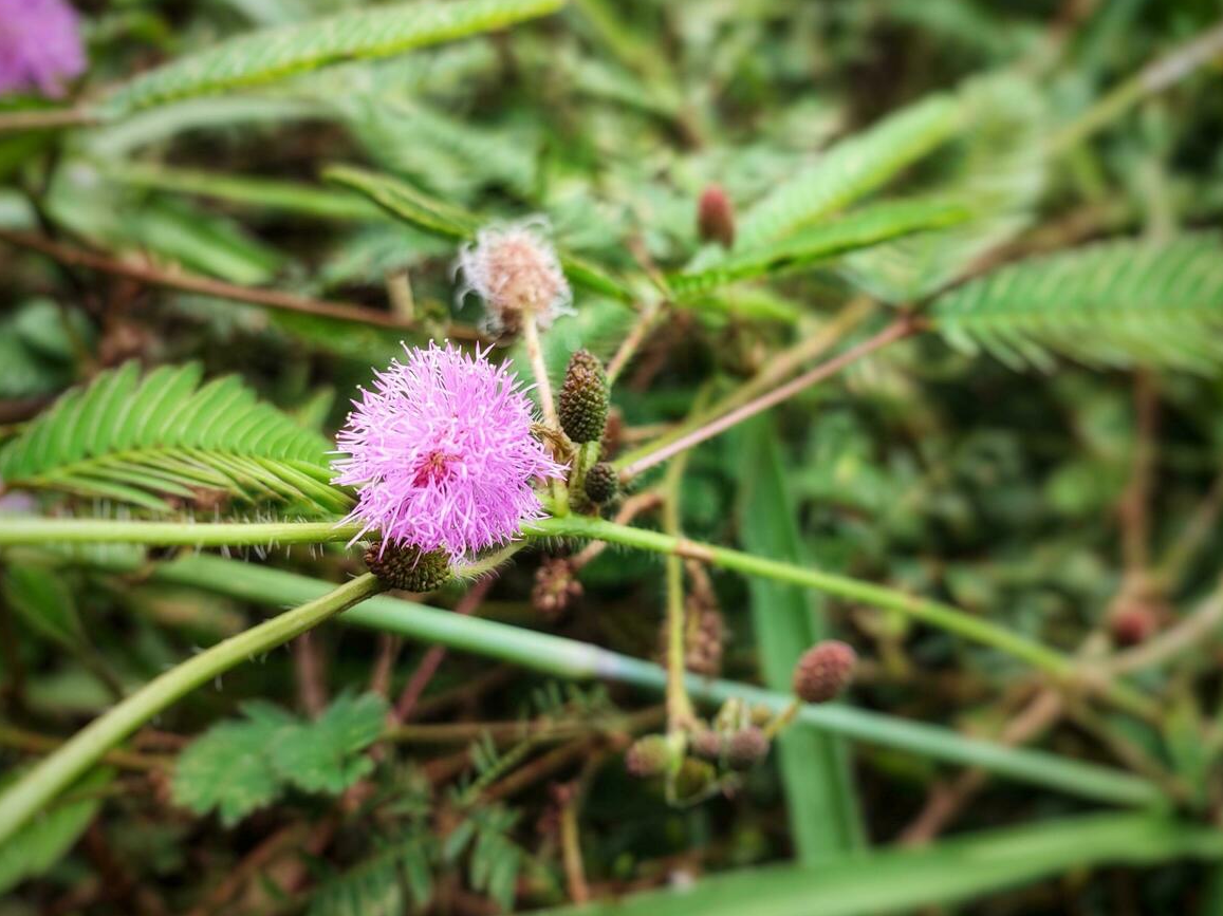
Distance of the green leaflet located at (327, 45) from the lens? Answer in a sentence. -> In this image, the depth of the green leaflet located at (327, 45) is roughly 4.9 inches.
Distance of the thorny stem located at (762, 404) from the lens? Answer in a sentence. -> In this image, the depth of the thorny stem located at (762, 404) is roughly 4.6 inches.
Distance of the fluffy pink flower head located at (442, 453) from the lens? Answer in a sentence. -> In this image, the depth of the fluffy pink flower head located at (442, 453) is roughly 3.6 inches.
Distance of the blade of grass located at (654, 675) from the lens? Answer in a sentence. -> In this image, the depth of the blade of grass located at (654, 675) is roughly 4.9 inches.
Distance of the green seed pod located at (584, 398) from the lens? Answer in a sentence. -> In this image, the depth of the green seed pod located at (584, 398) is roughly 3.6 inches.
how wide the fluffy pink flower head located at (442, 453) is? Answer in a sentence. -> The estimated width of the fluffy pink flower head located at (442, 453) is 0.6 inches.
